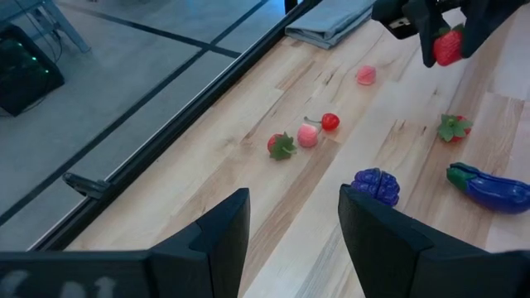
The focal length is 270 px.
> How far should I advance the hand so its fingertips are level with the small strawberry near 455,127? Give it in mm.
Close to 213 millimetres.
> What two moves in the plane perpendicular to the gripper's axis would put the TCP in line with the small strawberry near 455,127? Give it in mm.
Go 214 millimetres right and 25 millimetres down.
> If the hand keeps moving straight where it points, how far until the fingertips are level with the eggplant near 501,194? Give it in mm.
The eggplant near 501,194 is 136 millimetres ahead.
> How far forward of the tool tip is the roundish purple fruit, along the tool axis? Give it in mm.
150 millimetres forward.
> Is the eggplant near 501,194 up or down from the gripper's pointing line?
Move the gripper down.
